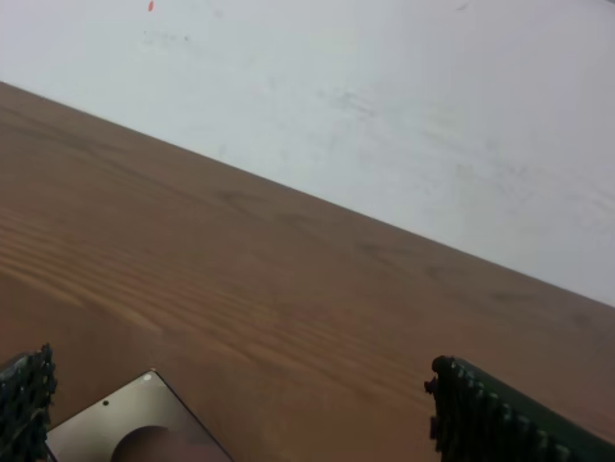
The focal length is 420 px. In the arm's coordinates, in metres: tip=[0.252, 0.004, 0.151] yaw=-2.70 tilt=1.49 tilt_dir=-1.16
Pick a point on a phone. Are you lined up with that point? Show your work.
Phone: at (137, 427)
Spot straight below the gripper: below the image
Error right in the image ≈ -0.015 m
Error up in the image ≈ 0.082 m
Image right, in the arm's axes = (cos(yaw), sin(yaw)) = (cos(-2.70), sin(-2.70)) = (-0.904, -0.427)
Image up, in the arm's axes = (-sin(yaw), cos(yaw)) = (0.427, -0.904)
Move = error right * image right + error up * image up = -0.015 * (-0.904, -0.427) + 0.082 * (0.427, -0.904) = (0.049, -0.068) m
Goal = tip + move = (0.252, 0.004) + (0.049, -0.068) = (0.301, -0.064) m
Distance to move = sqrt(0.049^2 + (-0.068)^2) = 0.084 m
Lined up (within 0.02 m)? 0.084 >= 0.02, so no
